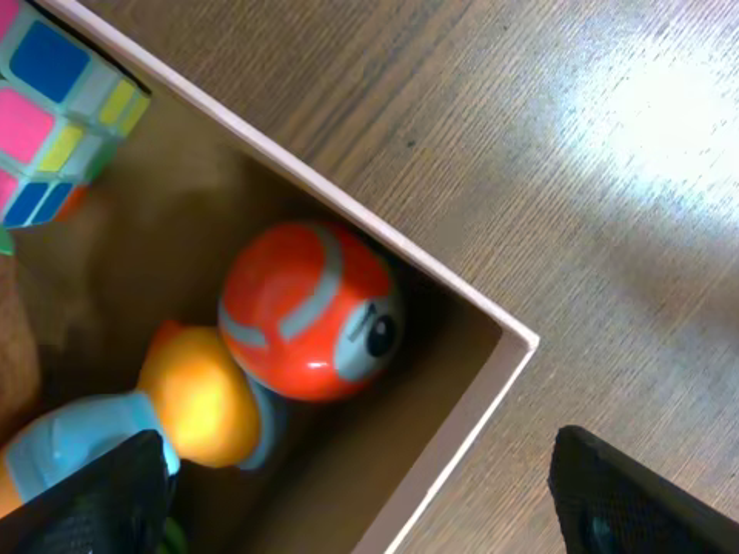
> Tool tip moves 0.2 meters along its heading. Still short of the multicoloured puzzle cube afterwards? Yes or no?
no
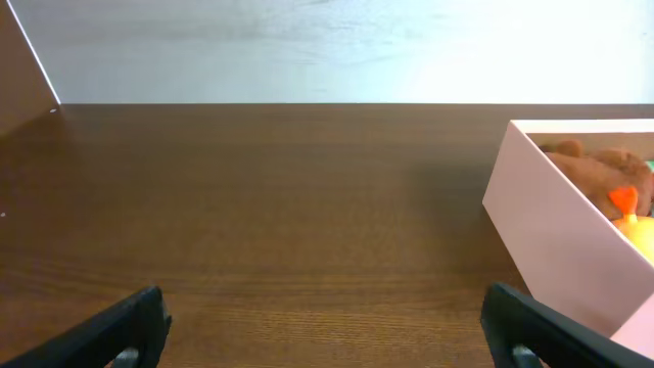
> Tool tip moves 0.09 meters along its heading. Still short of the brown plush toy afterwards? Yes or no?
yes
